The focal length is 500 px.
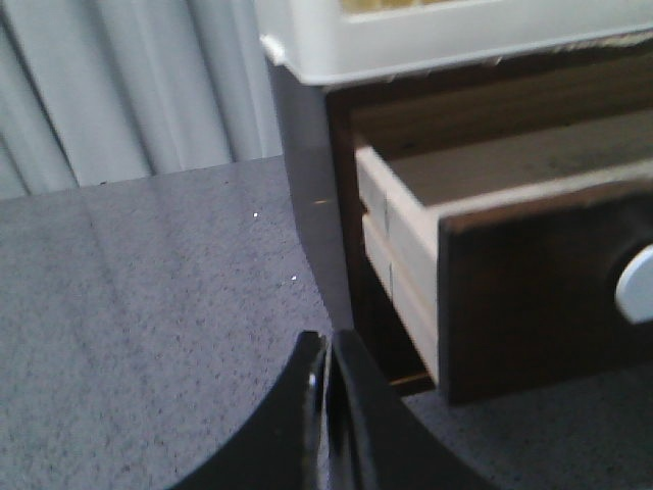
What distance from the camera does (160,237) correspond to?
22.39 inches

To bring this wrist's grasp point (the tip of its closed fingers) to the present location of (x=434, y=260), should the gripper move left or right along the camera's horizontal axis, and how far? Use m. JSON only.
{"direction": "right", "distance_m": 0.034}

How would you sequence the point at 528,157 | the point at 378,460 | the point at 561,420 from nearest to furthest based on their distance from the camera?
the point at 378,460, the point at 561,420, the point at 528,157

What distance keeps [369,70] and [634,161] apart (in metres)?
0.188

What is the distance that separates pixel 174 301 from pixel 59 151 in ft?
1.307

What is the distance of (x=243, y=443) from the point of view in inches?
2.76

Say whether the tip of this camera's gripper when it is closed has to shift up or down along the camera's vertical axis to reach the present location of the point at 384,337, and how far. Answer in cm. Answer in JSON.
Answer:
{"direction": "down", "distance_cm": 3.5}

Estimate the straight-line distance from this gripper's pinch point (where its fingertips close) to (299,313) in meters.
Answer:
0.302

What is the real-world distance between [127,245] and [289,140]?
10.21 inches

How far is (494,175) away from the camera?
1.047ft

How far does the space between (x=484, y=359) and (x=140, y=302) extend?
0.367 metres

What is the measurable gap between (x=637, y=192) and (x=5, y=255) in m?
0.624

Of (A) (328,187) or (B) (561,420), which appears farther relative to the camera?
(B) (561,420)

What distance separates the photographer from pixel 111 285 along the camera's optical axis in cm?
48.9

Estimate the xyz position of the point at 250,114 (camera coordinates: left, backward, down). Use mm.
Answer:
(113, -740, -161)

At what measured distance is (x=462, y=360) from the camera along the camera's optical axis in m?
0.163

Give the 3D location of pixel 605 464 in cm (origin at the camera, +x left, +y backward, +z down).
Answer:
(-14.7, -26.8, 12.7)

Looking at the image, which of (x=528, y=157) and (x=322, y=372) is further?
(x=528, y=157)

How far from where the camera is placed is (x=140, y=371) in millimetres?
379

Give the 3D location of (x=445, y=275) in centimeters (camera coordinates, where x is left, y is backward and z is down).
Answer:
(-3.5, -14.8, 1.5)

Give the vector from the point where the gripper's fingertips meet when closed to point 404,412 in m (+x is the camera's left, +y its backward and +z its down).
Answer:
(-0.013, 0.037, -0.004)

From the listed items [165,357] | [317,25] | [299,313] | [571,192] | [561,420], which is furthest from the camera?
[299,313]

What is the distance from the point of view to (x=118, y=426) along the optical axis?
0.334 m

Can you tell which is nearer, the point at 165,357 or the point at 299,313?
the point at 165,357

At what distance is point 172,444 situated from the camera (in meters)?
0.316

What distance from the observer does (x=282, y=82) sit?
36.1 centimetres

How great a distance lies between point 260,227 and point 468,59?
1.164ft
